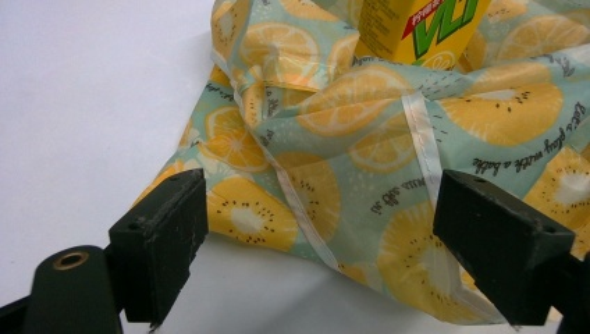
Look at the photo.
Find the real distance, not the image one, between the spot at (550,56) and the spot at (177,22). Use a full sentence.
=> The actual distance between the spot at (550,56) and the spot at (177,22) is close to 0.266 meters.
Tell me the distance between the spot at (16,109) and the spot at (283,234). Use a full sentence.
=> Taking depth into account, the spot at (16,109) and the spot at (283,234) are 0.209 meters apart.
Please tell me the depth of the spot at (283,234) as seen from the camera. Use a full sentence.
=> The depth of the spot at (283,234) is 0.141 meters.
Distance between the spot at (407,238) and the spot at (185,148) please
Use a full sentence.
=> The estimated distance from the spot at (185,148) to the spot at (407,238) is 0.126 meters.
